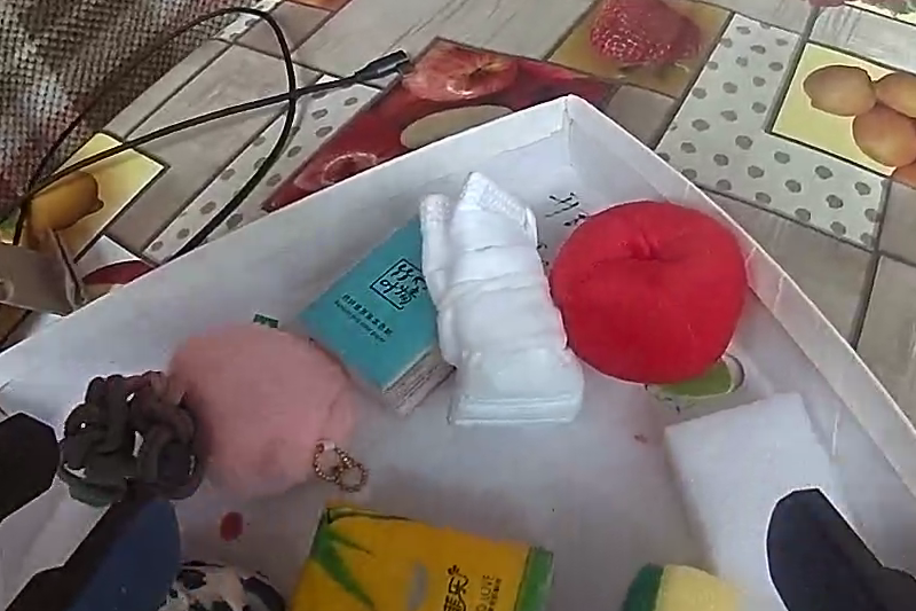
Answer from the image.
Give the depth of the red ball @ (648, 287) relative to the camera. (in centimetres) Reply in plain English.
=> Measured from the camera, the red ball @ (648, 287) is 22.6 centimeters away.
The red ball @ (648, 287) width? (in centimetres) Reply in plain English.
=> The span of the red ball @ (648, 287) from edge to edge is 6.8 centimeters.
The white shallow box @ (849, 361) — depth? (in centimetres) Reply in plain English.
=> The image puts the white shallow box @ (849, 361) at a depth of 21.2 centimeters.
